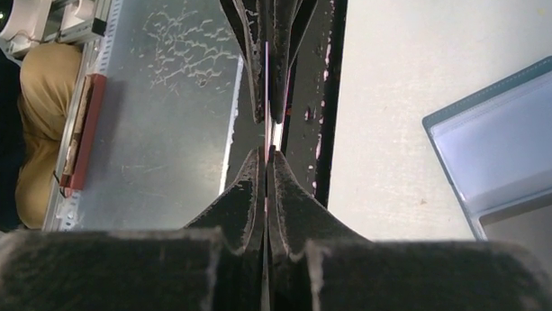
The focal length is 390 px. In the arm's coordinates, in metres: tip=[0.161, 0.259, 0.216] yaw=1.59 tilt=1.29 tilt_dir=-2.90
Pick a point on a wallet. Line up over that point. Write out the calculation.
Wallet: at (549, 187)
Where the gripper would land: (428, 203)
Error right in the image: about 0.081 m
Error up in the image: about 0.003 m
Image right, in the arm's axes = (cos(yaw), sin(yaw)) = (cos(1.59), sin(1.59)) = (-0.019, 1.000)
Image up, in the arm's axes = (-sin(yaw), cos(yaw)) = (-1.000, -0.019)
Move = error right * image right + error up * image up = 0.081 * (-0.019, 1.000) + 0.003 * (-1.000, -0.019) = (-0.005, 0.081) m
Target = tip + move = (0.161, 0.259) + (-0.005, 0.081) = (0.156, 0.340) m
Distance to move = sqrt((-0.005)^2 + 0.081^2) = 0.081 m
Already lined up (within 0.02 m)? 0.081 >= 0.02, so no
